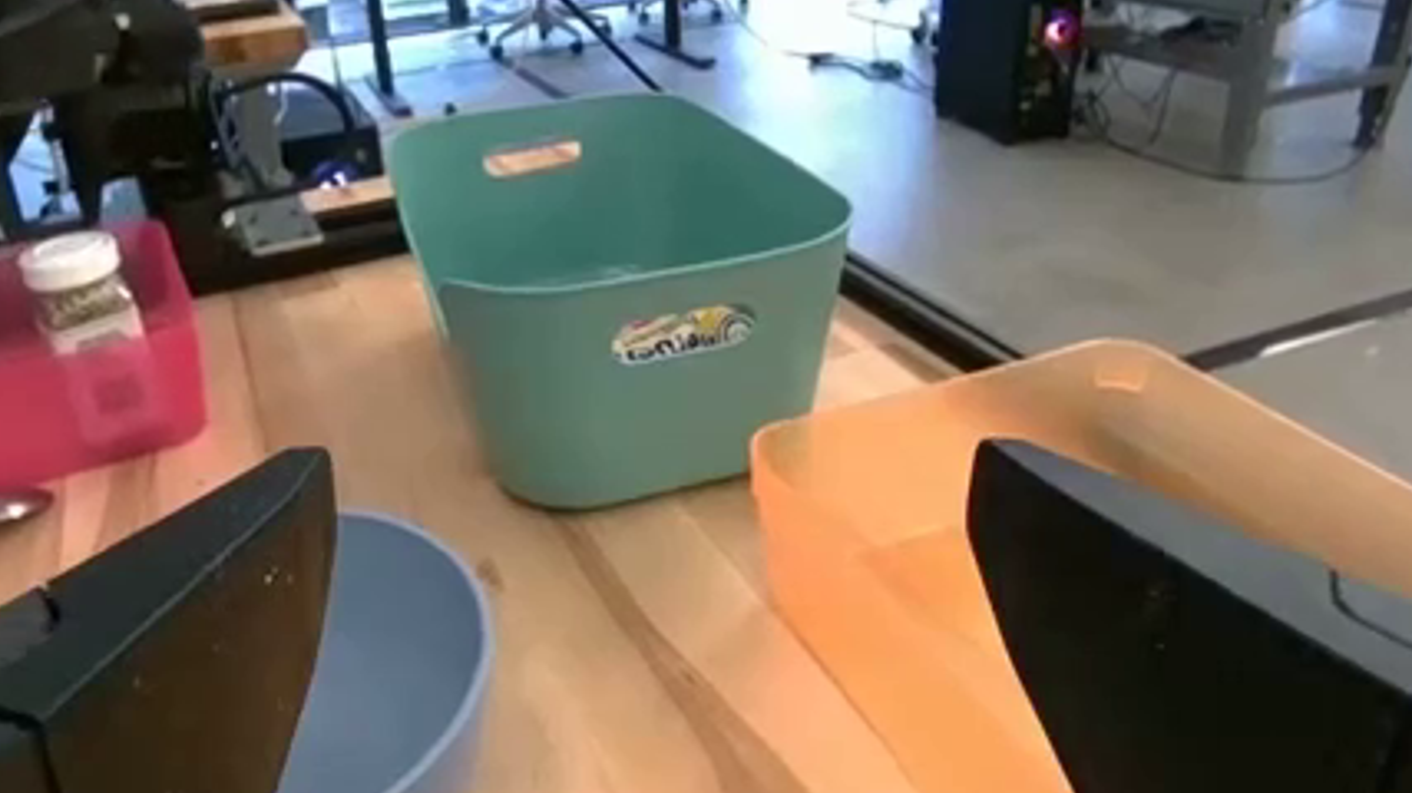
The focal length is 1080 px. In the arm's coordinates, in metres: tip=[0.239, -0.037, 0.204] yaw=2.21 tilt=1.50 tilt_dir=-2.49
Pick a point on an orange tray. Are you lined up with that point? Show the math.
Orange tray: pixel (864, 464)
Where the gripper would land if lowered straight down: below the image
Offset right in the image ≈ 0.080 m
Offset up in the image ≈ 0.260 m
Image right, in the arm's axes = (cos(yaw), sin(yaw)) = (cos(2.21), sin(2.21)) = (-0.597, 0.803)
Image up, in the arm's axes = (-sin(yaw), cos(yaw)) = (-0.803, -0.597)
Move = offset right × image right + offset up × image up = 0.080 × (-0.597, 0.803) + 0.260 × (-0.803, -0.597) = (-0.257, -0.091) m
Goal = tip + move = (0.239, -0.037) + (-0.257, -0.091) = (-0.018, -0.128) m
Distance to move = √((-0.257)² + (-0.091)²) = 0.273 m
Lined up (within 0.02 m)? 0.273 ≥ 0.02, so no
